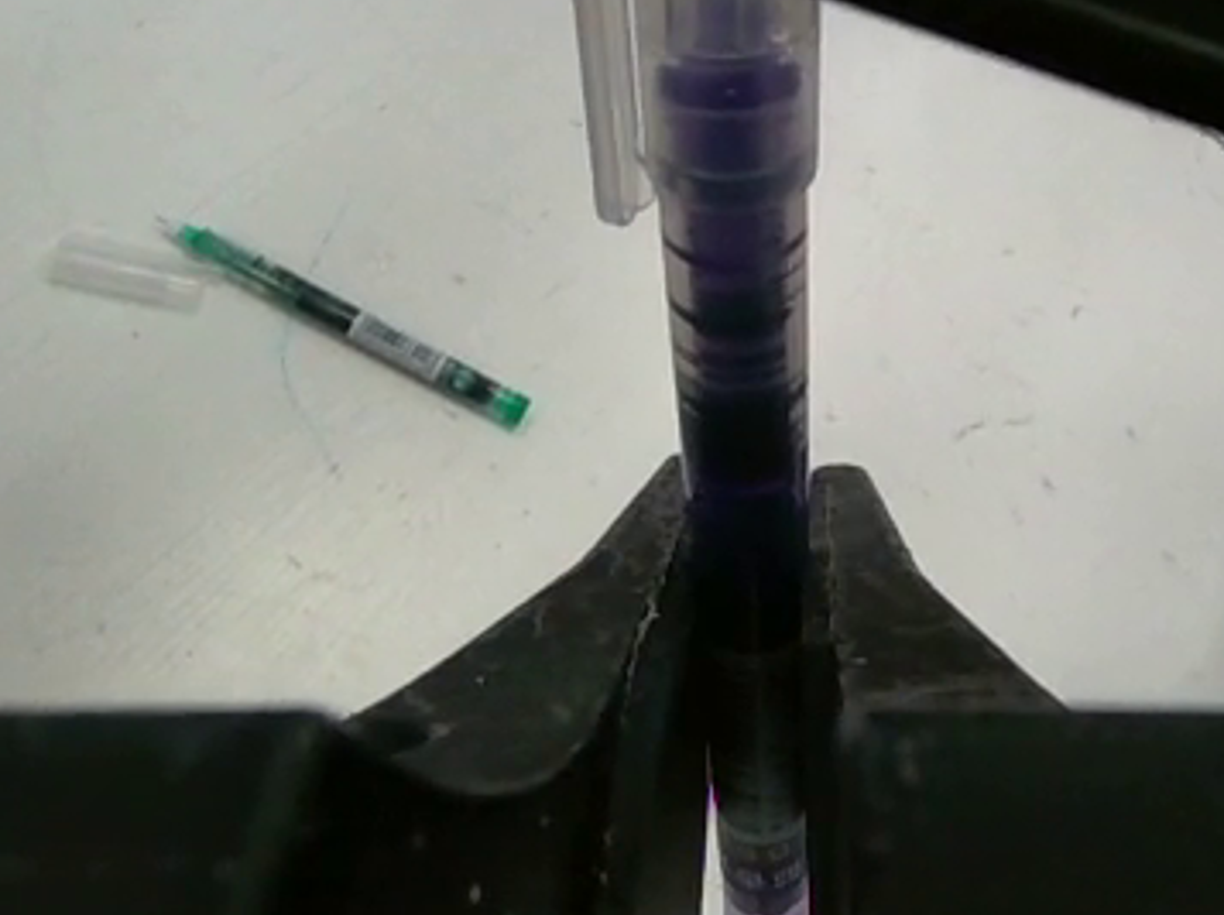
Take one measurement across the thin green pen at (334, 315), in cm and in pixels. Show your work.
True size: about 11.9 cm
Opposite edges: (169, 228), (523, 416)
Apparent size = sqrt((523 - 169)^2 + (416 - 228)^2) = 401 px
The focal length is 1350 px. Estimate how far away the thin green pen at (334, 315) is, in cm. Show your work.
Depth = focal length * true size / apparent size = 1350 * 11.9 / 401 = 40.1 cm
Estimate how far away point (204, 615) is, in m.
0.36
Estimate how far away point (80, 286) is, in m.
0.39
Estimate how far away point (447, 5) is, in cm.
48.9
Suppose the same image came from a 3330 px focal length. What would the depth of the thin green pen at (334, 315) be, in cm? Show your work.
Depth = focal length * true size / apparent size = 3330 * 11.9 / 401 = 98.8 cm
